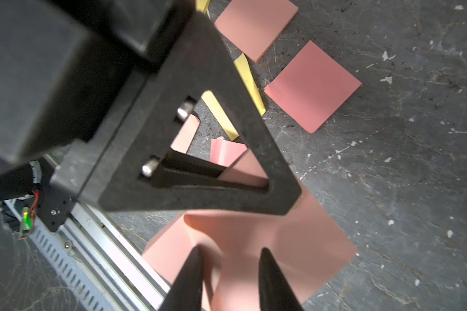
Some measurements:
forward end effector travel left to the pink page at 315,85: 180 mm.
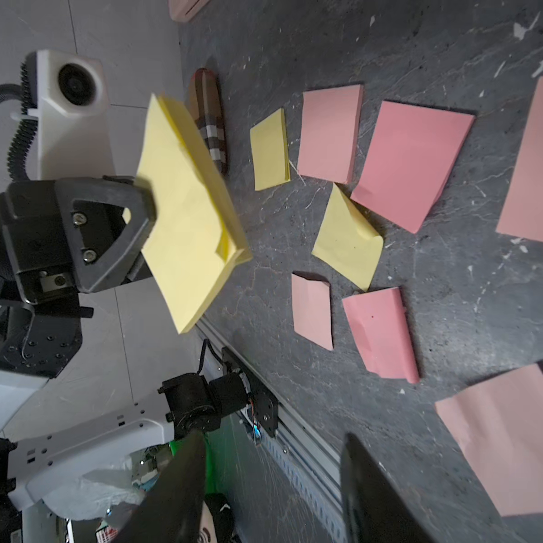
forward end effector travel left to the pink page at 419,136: 186 mm.
